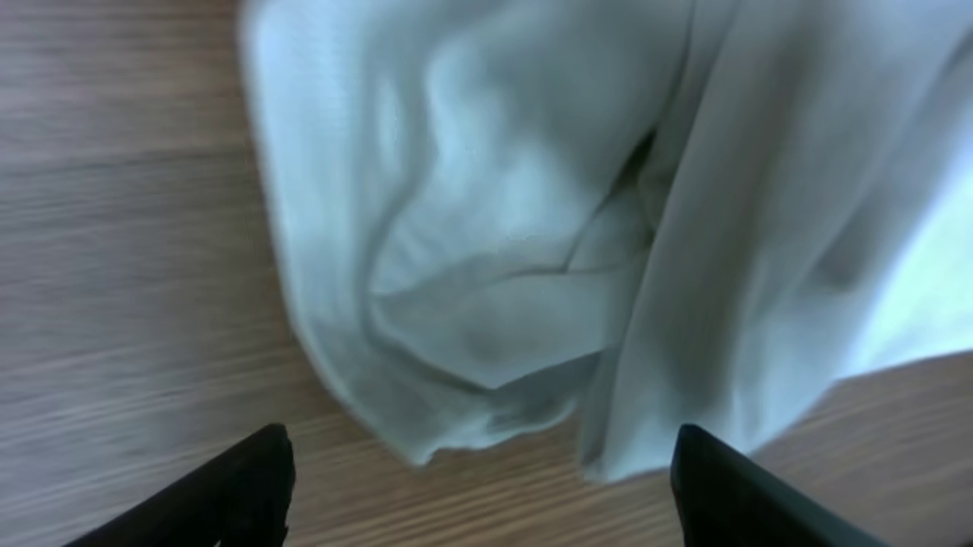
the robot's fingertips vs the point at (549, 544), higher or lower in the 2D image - higher
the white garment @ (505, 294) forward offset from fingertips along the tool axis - 57 mm
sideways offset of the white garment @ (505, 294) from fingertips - right by 6 mm
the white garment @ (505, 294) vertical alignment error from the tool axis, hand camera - up by 3 mm
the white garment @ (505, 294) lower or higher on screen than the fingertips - higher
